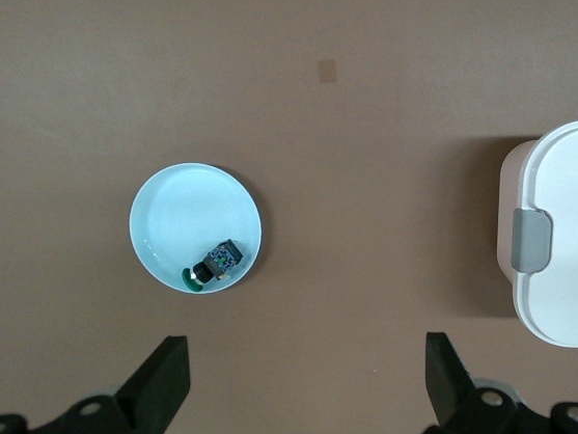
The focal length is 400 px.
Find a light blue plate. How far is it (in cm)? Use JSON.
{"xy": [171, 222], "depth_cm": 57.0}
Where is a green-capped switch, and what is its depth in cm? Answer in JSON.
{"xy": [216, 264], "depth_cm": 54.3}
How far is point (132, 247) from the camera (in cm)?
58.1
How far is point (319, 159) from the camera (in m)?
0.549
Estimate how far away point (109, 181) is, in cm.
56.8
